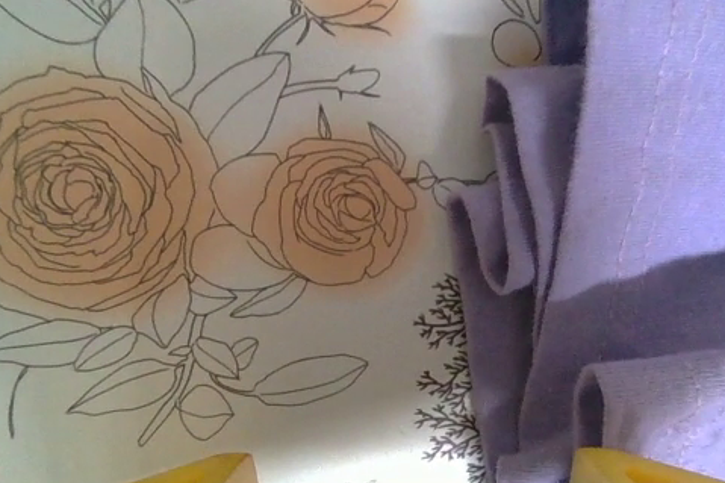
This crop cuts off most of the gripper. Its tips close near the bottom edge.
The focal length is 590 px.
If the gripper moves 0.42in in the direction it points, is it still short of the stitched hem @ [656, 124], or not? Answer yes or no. yes
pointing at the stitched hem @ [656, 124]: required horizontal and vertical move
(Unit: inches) Correction is 1.5in to the right and 2.0in up.
